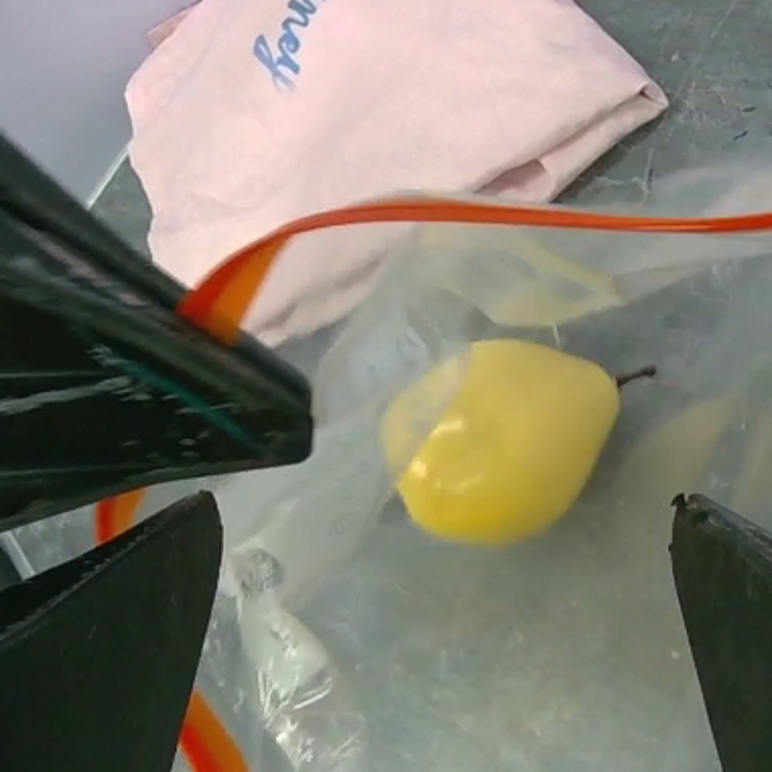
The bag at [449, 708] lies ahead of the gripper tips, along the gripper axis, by 3.4 centimetres.
